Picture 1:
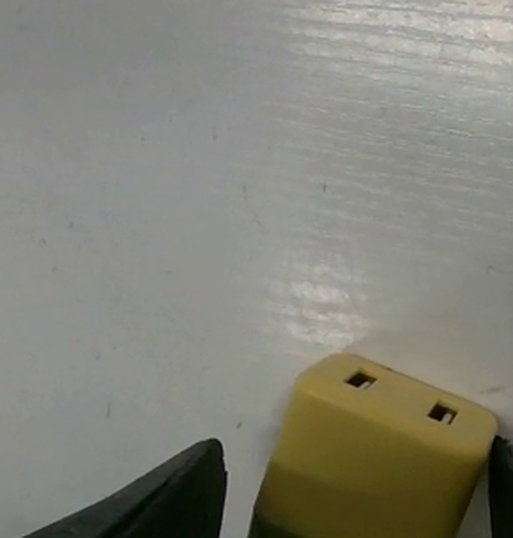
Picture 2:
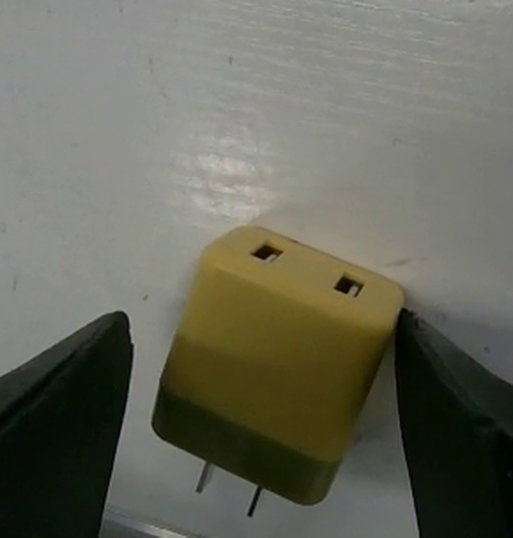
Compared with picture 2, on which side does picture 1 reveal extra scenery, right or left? left
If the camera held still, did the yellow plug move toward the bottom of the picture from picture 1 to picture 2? no
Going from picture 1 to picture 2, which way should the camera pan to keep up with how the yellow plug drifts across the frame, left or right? left
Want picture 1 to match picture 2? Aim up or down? down
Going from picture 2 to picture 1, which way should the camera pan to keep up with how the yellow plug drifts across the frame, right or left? right
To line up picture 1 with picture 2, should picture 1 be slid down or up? up
